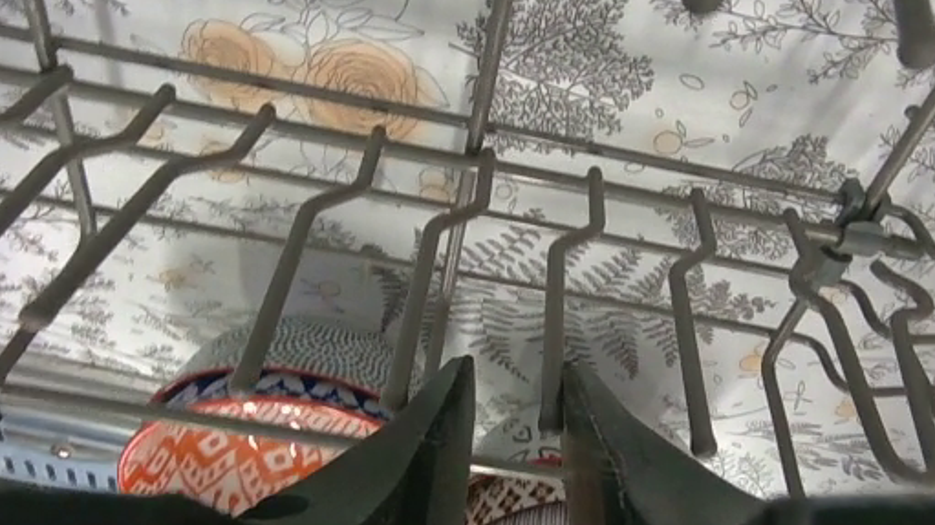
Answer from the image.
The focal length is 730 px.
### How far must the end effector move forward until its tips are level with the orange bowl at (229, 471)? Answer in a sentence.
Ignoring sideways offset, the orange bowl at (229, 471) is ahead of the fingertips along the gripper's axis by 4.6 cm.

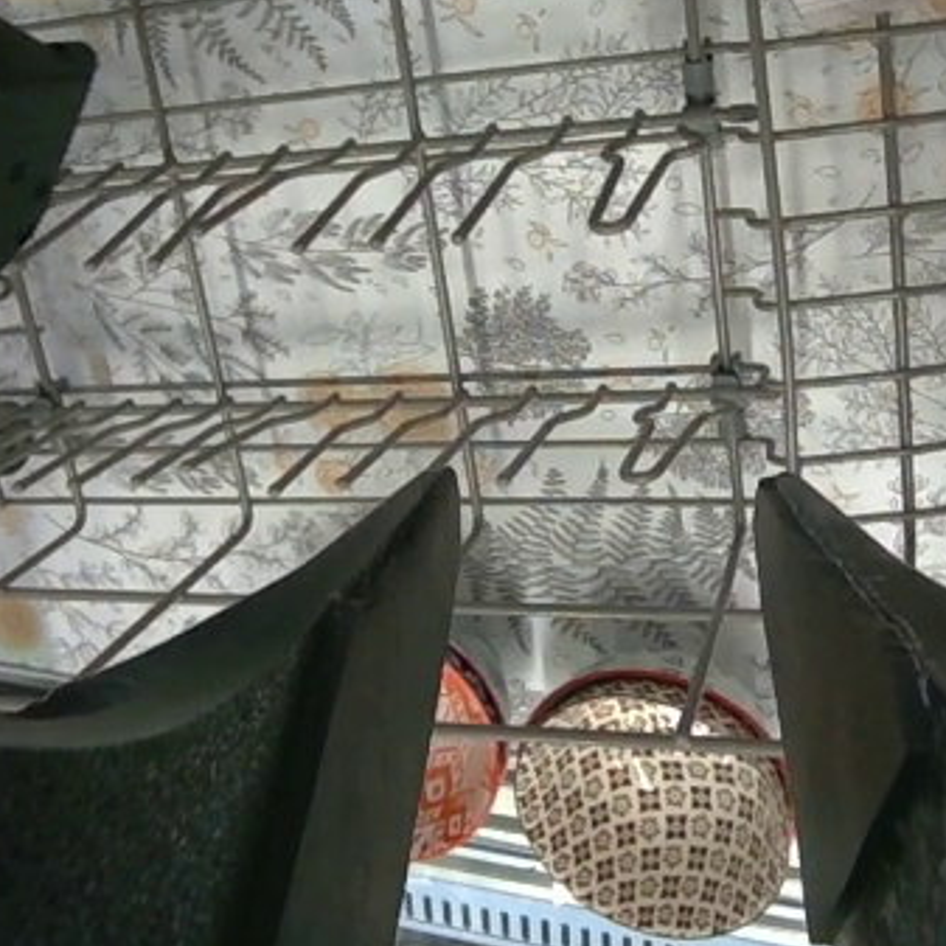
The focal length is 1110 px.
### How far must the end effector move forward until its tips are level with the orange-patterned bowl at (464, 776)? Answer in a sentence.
Ignoring sideways offset, the orange-patterned bowl at (464, 776) is ahead of the fingertips along the gripper's axis by 8.0 cm.

